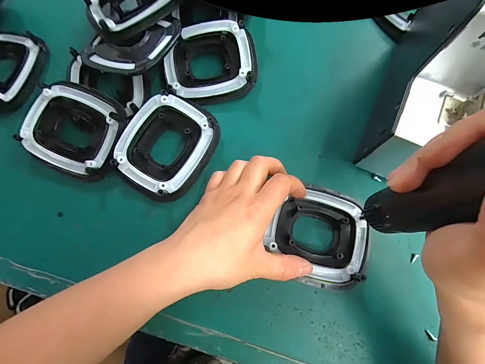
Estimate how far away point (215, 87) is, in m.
0.272
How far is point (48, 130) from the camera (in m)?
0.257
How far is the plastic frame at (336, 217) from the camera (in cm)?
24.7
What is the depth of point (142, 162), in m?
0.256
